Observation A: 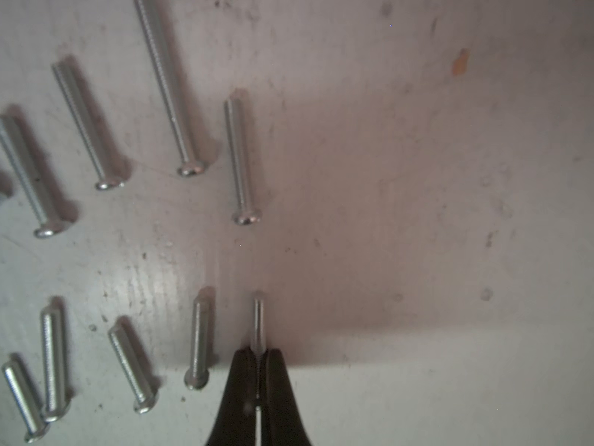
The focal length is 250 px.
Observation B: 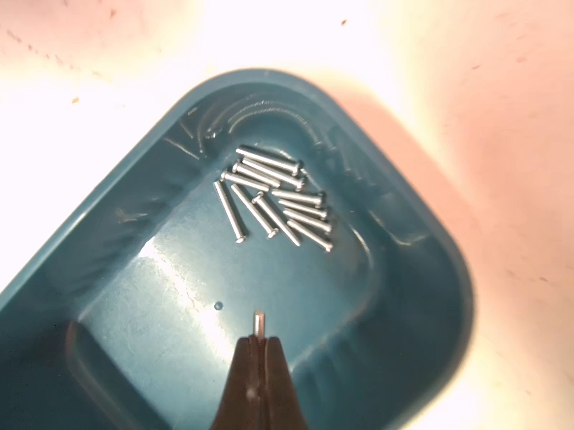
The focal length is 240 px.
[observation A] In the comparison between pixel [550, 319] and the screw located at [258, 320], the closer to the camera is the screw located at [258, 320].
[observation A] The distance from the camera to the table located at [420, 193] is 0.089 meters.
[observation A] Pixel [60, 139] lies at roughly 0.064 meters from the camera.
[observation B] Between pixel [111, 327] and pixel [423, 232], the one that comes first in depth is pixel [423, 232].
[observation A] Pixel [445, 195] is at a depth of 0.090 meters.
